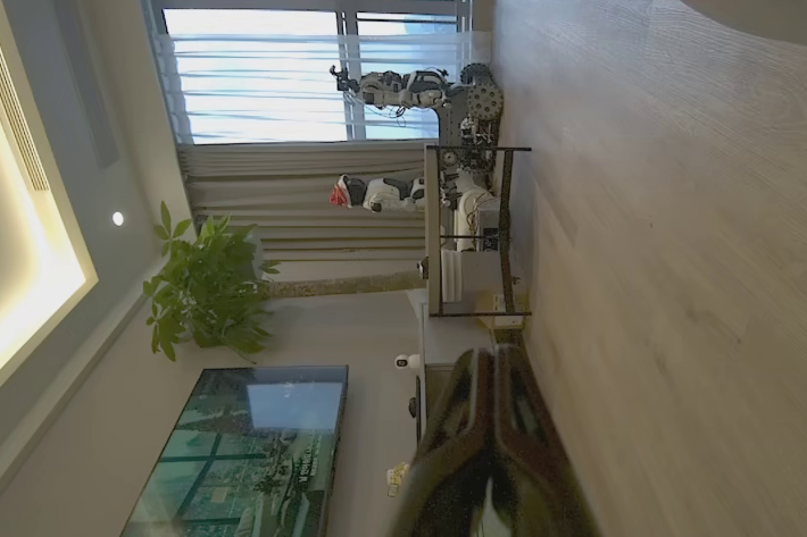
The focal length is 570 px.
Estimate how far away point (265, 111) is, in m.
3.778
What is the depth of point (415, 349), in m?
3.145
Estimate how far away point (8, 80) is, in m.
2.795
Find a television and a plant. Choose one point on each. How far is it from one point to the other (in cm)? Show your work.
Television: at (223, 533), depth ≈ 227.3 cm
Plant: at (208, 286), depth ≈ 340.2 cm
Difference in the image plane ≈ 114.6 cm
Depth difference = 340.2 - 227.3 = 112.9 cm
Distance = √(difference in the image plane² + depth difference²) = √(114.6² + 112.9²) = 160.9 cm
